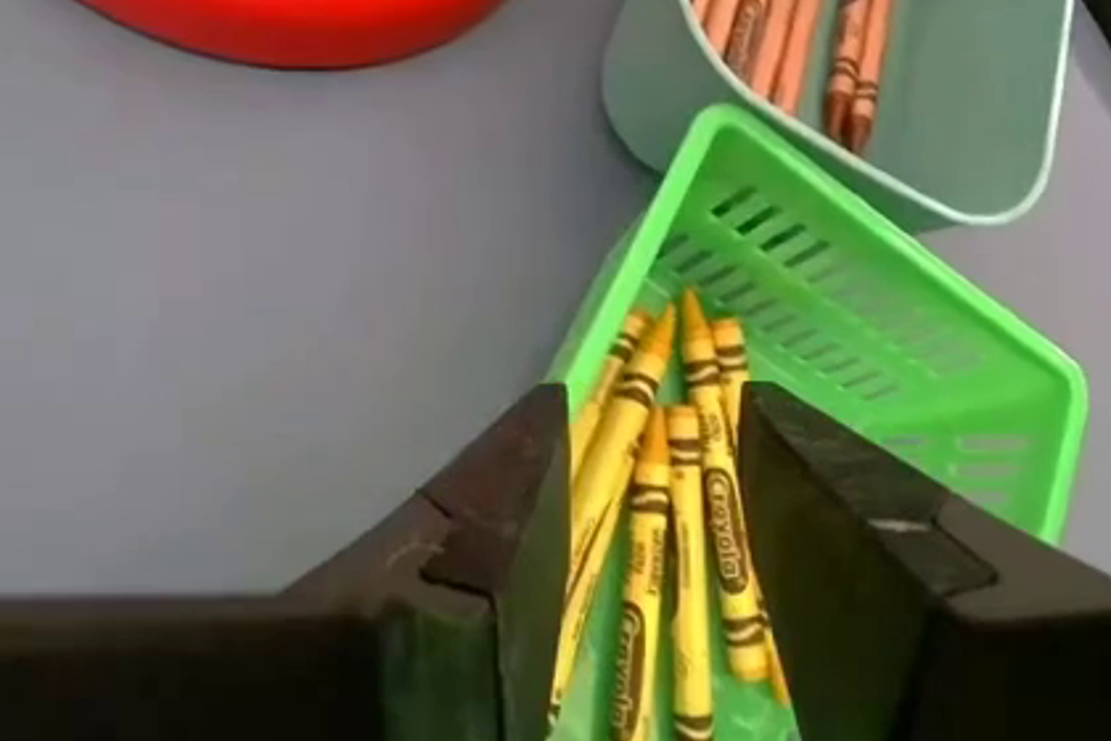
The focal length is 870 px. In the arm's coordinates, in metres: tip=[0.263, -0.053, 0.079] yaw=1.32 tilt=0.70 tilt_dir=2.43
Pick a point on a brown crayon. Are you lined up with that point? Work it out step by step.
Brown crayon: pixel (797, 56)
Spot straight below the gripper: (485, 468)
Offset right in the picture ≈ 0.085 m
Offset up in the picture ≈ 0.116 m
Picture right, in the arm's axes = (cos(yaw), sin(yaw)) = (cos(1.32), sin(1.32)) = (0.248, 0.969)
Picture up, in the arm's axes = (-sin(yaw), cos(yaw)) = (-0.969, 0.248)
Move = offset right * picture right + offset up * picture up = 0.085 * (0.248, 0.969) + 0.116 * (-0.969, 0.248) = (-0.091, 0.111) m
Goal = tip + move = (0.263, -0.053) + (-0.091, 0.111) = (0.172, 0.058) m
Length of the move = sqrt((-0.091)^2 + 0.111^2) = 0.144 m
Lined up (within 0.02 m)? 0.144 >= 0.02, so no
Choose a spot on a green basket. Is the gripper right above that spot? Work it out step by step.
Green basket: pixel (879, 337)
Spot straight below the gripper: (485, 468)
Offset right in the picture ≈ 0.089 m
Offset up in the picture ≈ 0.031 m
Picture right, in the arm's axes = (cos(yaw), sin(yaw)) = (cos(1.32), sin(1.32)) = (0.248, 0.969)
Picture up, in the arm's axes = (-sin(yaw), cos(yaw)) = (-0.969, 0.248)
Move = offset right * picture right + offset up * picture up = 0.089 * (0.248, 0.969) + 0.031 * (-0.969, 0.248) = (-0.008, 0.094) m
Goal = tip + move = (0.263, -0.053) + (-0.008, 0.094) = (0.255, 0.041) m
Length of the move = sqrt((-0.008)^2 + 0.094^2) = 0.094 m
Lined up (within 0.02 m)? 0.094 >= 0.02, so no
